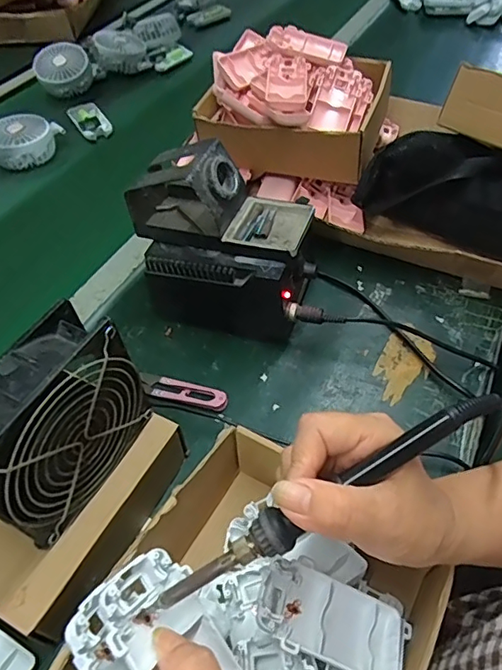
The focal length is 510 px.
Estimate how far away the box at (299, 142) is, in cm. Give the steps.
Endpoints: (194, 107), (382, 123)
Physical size ≈ 24.2 cm
Size in pixels = √((382 − 194)² + (123 − 107)²) = 189 px
Distance = focal length × physical size / size in pixels = 510 × 24.2 / 189 = 65.3 cm
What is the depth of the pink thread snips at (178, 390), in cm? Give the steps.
Endpoints: (142, 384), (227, 404)
Physical size ≈ 8.3 cm
Size in pixels = √((227 − 142)² + (404 − 384)²) = 87 px
Distance = focal length × physical size / size in pixels = 510 × 8.3 / 87 = 48.7 cm
